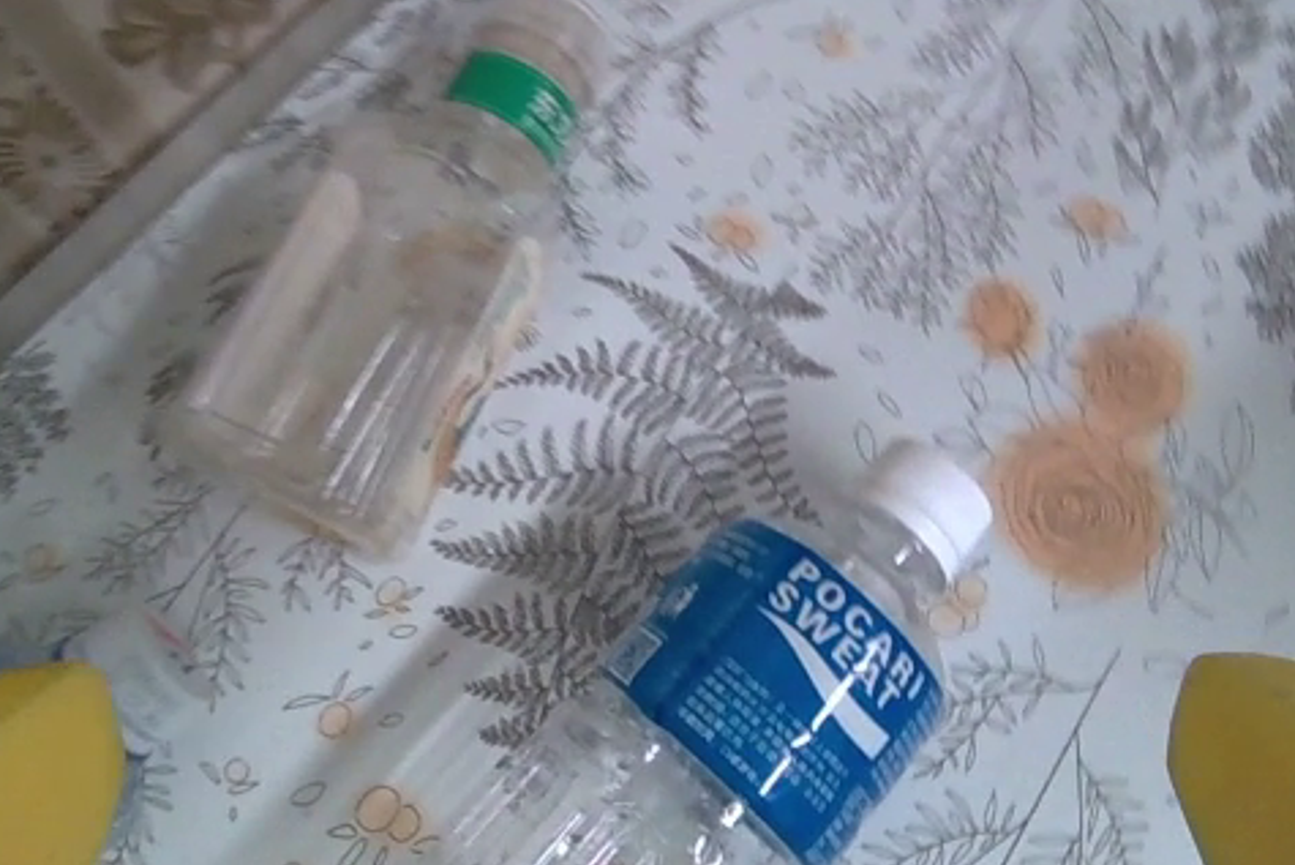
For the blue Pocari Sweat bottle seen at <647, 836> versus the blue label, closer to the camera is the blue label.
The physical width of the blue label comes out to 5.9 cm.
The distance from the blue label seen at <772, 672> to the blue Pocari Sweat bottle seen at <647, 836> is 7.6 cm.
